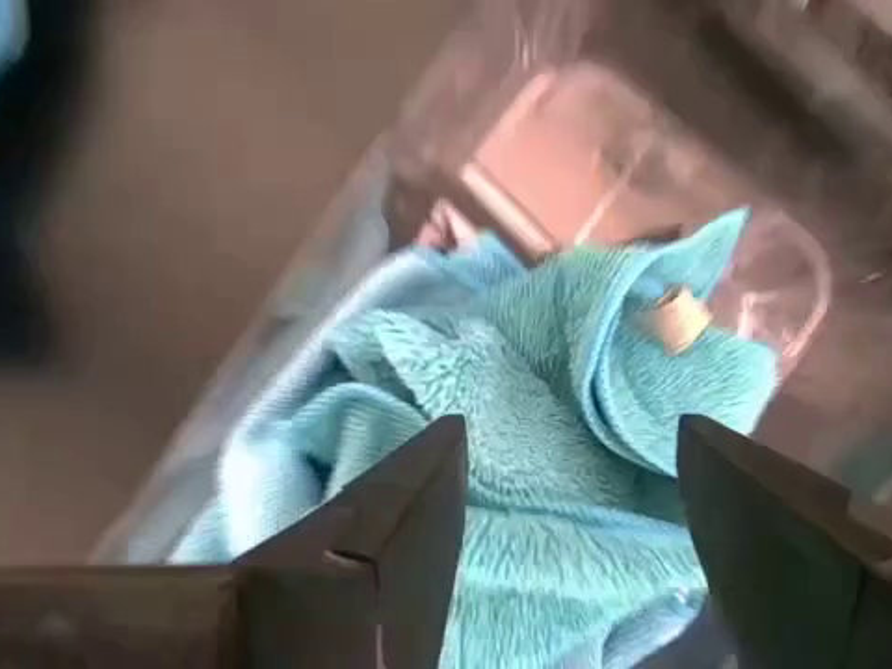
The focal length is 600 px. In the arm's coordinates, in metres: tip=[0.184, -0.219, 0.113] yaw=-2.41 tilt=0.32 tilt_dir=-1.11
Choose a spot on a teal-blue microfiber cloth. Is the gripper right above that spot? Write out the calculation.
Teal-blue microfiber cloth: pixel (511, 346)
Spot straight below the gripper: (535, 394)
Offset right in the picture ≈ -0.006 m
Offset up in the picture ≈ 0.014 m
Picture right, in the arm's axes = (cos(yaw), sin(yaw)) = (cos(-2.41), sin(-2.41)) = (-0.744, -0.668)
Picture up, in the arm's axes = (-sin(yaw), cos(yaw)) = (0.668, -0.744)
Move = offset right × picture right + offset up × picture up = -0.006 × (-0.744, -0.668) + 0.014 × (0.668, -0.744) = (0.014, -0.006) m
Goal = tip + move = (0.184, -0.219) + (0.014, -0.006) = (0.198, -0.225) m
Distance to move = √(0.014² + (-0.006)²) = 0.015 m
Lined up (within 0.02 m)? 0.015 < 0.02, so yes
